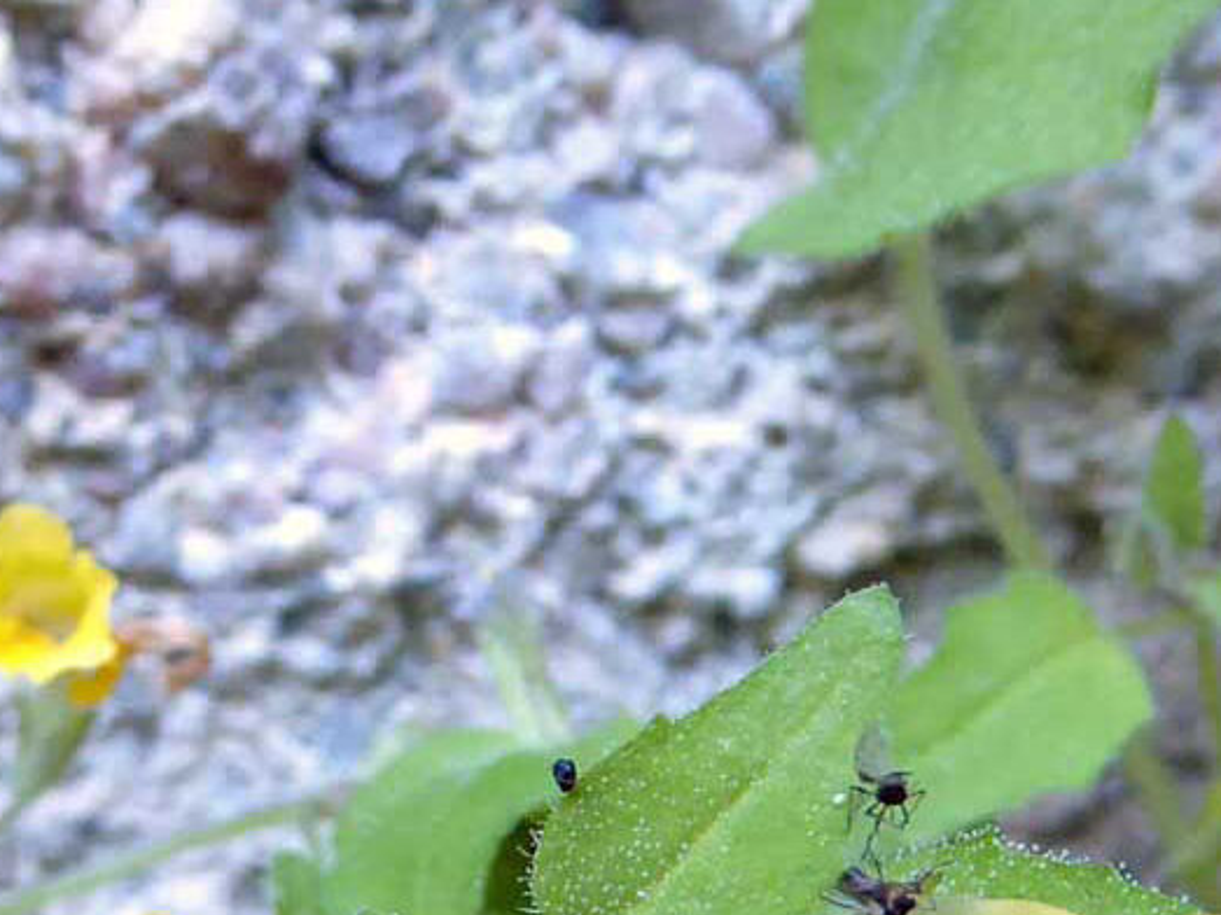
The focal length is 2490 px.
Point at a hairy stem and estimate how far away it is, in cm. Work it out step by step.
Pixel: (960, 404)
Edge pixels: (897, 241), (1026, 568)
Size in the image = √((1026 − 897)² + (568 − 241)²) = 352 px
True size ≈ 2.3 cm
Depth = focal length × true size / size in the image = 2490 × 2.3 / 352 = 16.3 cm
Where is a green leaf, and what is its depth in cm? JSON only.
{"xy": [717, 825], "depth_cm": 11.2}
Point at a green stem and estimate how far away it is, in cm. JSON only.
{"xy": [124, 869], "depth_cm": 15.1}
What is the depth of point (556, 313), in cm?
15.9
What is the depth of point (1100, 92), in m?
0.14
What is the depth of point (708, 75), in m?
0.16
